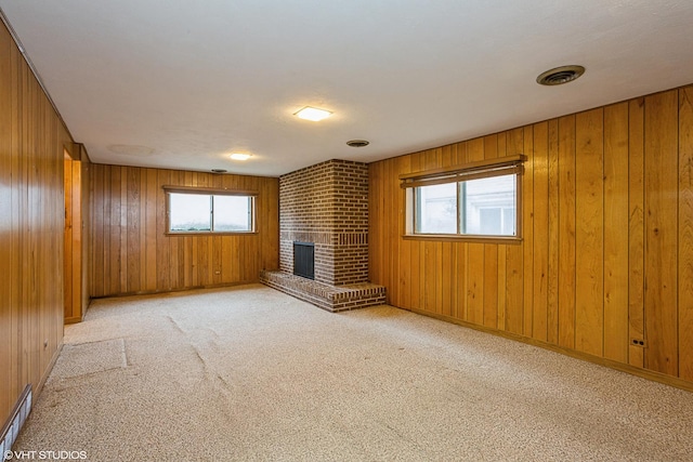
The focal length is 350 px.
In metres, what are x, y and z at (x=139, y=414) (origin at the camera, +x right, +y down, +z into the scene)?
(-1.30, 1.15, 2.20)

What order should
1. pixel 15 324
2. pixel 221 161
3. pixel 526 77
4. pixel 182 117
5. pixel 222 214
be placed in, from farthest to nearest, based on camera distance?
pixel 222 214
pixel 221 161
pixel 182 117
pixel 526 77
pixel 15 324

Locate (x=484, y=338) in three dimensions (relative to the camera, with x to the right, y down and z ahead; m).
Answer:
(1.47, 1.14, 3.73)

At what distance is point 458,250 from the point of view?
424 centimetres

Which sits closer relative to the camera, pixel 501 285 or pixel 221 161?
pixel 501 285

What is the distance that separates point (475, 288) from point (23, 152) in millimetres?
4102

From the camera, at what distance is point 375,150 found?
475 centimetres

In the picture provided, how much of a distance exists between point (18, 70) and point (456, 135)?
12.0 ft

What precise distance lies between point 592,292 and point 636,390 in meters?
0.80

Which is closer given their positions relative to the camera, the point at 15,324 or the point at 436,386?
the point at 15,324

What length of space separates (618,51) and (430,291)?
319 cm

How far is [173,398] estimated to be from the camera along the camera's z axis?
2406 mm

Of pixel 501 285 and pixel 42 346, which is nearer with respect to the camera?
pixel 42 346

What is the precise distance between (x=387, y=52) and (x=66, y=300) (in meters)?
4.58

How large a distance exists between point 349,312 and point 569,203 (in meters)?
2.91

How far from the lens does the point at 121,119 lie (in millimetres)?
3355

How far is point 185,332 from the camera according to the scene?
12.7ft

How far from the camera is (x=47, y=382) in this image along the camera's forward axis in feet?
8.65

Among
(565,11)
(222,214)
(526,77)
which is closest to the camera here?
(565,11)

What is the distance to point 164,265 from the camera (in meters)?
6.27

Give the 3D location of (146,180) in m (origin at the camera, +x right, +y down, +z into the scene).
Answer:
(-3.47, -0.88, 6.09)

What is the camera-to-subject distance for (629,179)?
2844 mm

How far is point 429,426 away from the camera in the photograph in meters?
2.08
